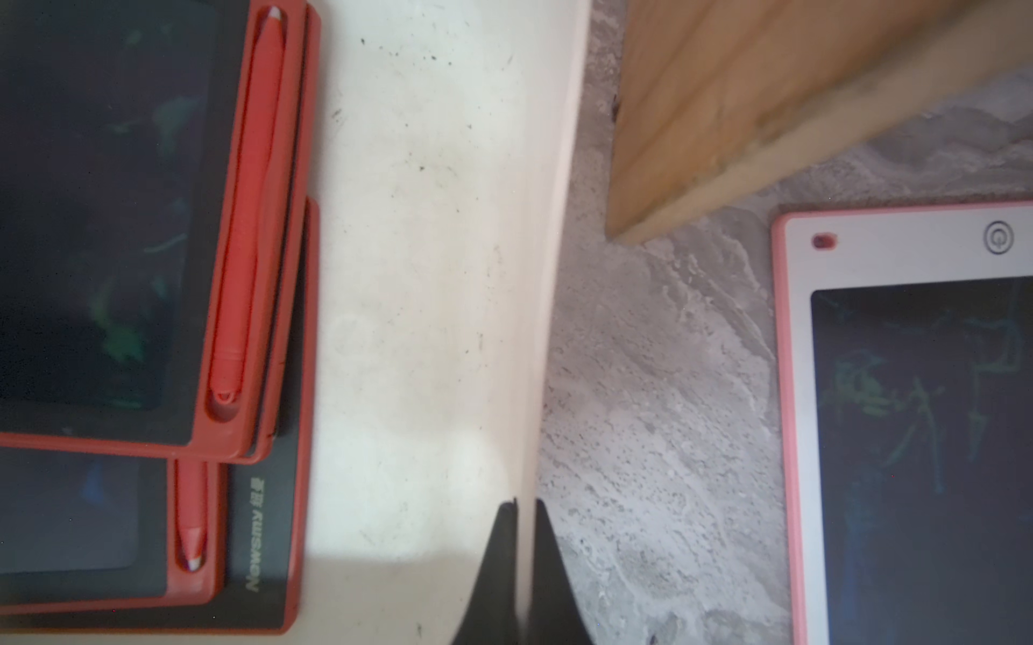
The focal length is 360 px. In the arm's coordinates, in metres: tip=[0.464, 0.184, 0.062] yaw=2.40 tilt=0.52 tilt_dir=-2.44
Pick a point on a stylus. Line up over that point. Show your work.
Stylus: pixel (267, 61)
Where the gripper would land: (511, 471)
Error right in the image ≈ -0.077 m
Error up in the image ≈ 0.124 m
Image right, in the arm's axes = (cos(yaw), sin(yaw)) = (cos(2.40), sin(2.40)) = (-0.737, 0.675)
Image up, in the arm's axes = (-sin(yaw), cos(yaw)) = (-0.675, -0.737)
Move = error right × image right + error up × image up = -0.077 × (-0.737, 0.675) + 0.124 × (-0.675, -0.737) = (-0.027, -0.143) m
Target = tip + move = (0.464, 0.184) + (-0.027, -0.143) = (0.437, 0.041) m
Distance to move = √((-0.027)² + (-0.143)²) = 0.146 m
Lined up to begin with (within 0.02 m)? 0.146 ≥ 0.02, so no
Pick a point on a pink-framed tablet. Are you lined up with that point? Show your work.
Pink-framed tablet: pixel (905, 287)
Where the gripper would land: (511, 471)
Error right in the image ≈ 0.160 m
Error up in the image ≈ 0.065 m
Image right, in the arm's axes = (cos(yaw), sin(yaw)) = (cos(2.40), sin(2.40)) = (-0.737, 0.675)
Image up, in the arm's axes = (-sin(yaw), cos(yaw)) = (-0.675, -0.737)
Move = error right × image right + error up × image up = 0.160 × (-0.737, 0.675) + 0.065 × (-0.675, -0.737) = (-0.162, 0.060) m
Target = tip + move = (0.464, 0.184) + (-0.162, 0.060) = (0.302, 0.244) m
Distance to move = √((-0.162)² + 0.060²) = 0.173 m
Lined up (within 0.02 m)? 0.173 ≥ 0.02, so no
